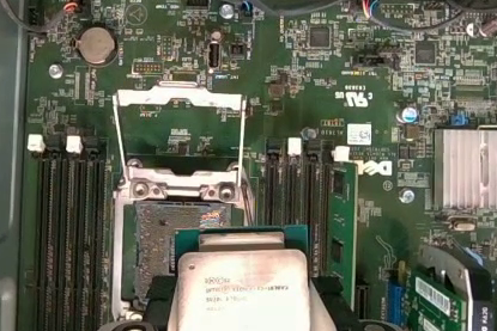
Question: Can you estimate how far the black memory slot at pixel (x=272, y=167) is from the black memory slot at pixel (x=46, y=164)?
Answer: 4.8 inches

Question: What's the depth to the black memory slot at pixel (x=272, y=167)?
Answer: 10.1 inches

